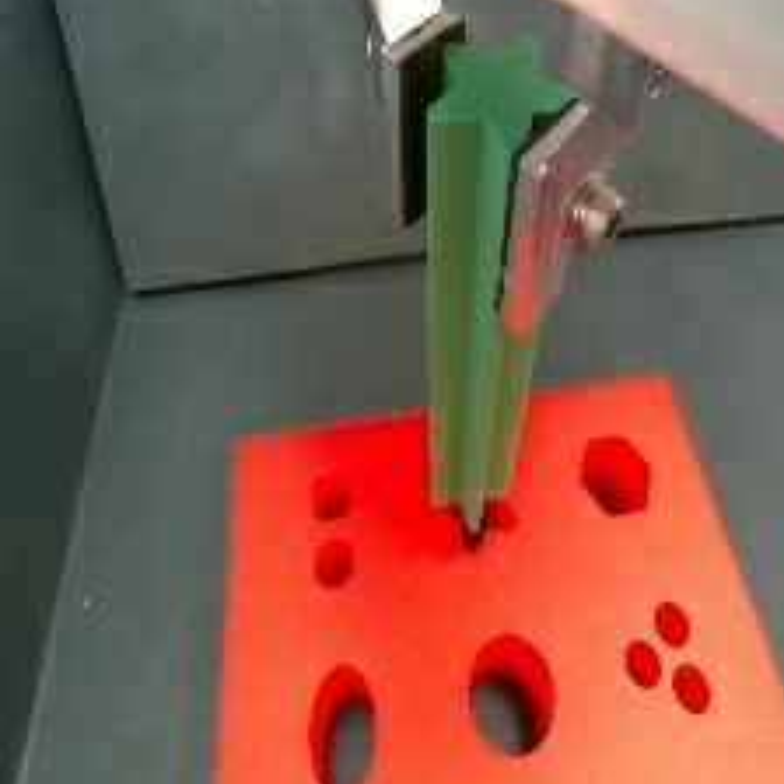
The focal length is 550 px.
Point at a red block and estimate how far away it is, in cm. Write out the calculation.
Position in the image: (607, 589)
Edges: (232, 588), (743, 588)
Apparent span = 743 − 232 = 511 px
Physical span ≈ 22.8 cm
Depth = focal length × physical span ÷ apparent span = 550 × 22.8 ÷ 511 = 24.5 cm
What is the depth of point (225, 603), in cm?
28.7
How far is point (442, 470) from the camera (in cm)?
20.0
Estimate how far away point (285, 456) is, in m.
0.274
